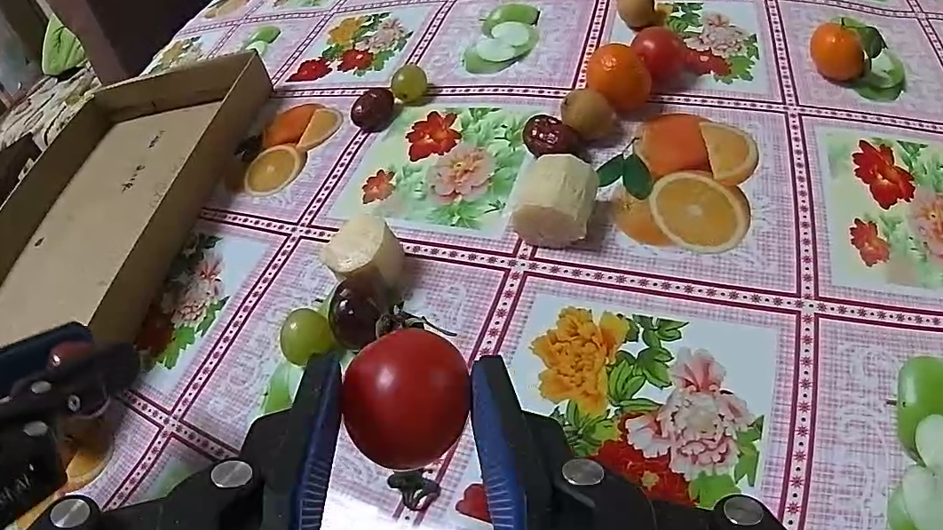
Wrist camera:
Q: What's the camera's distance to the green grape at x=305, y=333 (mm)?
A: It's about 220 mm away.
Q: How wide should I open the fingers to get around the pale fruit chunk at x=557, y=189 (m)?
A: It measures about 0.032 m.
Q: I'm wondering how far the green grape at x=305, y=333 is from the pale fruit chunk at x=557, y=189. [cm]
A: They're about 11.7 cm apart.
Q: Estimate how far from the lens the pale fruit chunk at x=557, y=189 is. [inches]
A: About 8.4 in.
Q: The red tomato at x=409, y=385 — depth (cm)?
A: About 11.6 cm.
